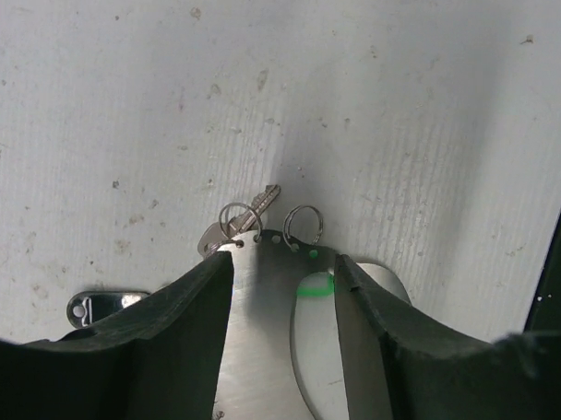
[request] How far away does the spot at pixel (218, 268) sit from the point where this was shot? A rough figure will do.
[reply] approximately 5in
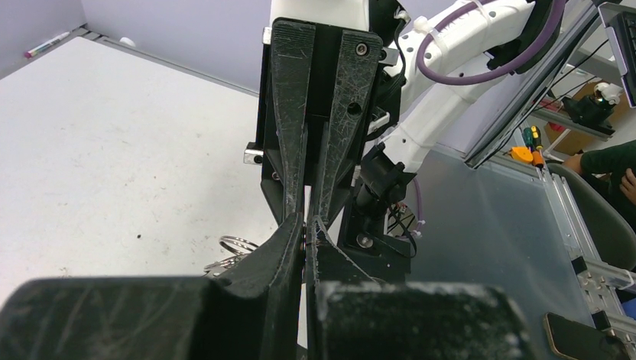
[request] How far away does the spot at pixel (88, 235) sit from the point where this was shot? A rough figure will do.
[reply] approximately 19in
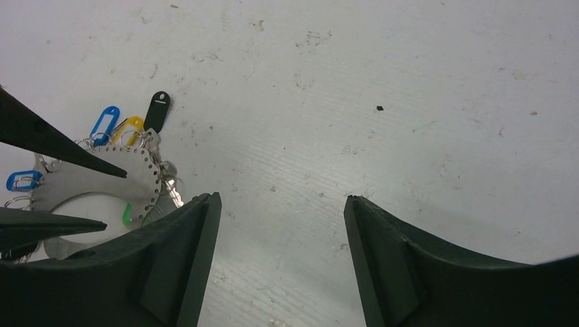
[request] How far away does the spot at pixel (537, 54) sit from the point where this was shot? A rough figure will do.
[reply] approximately 10in
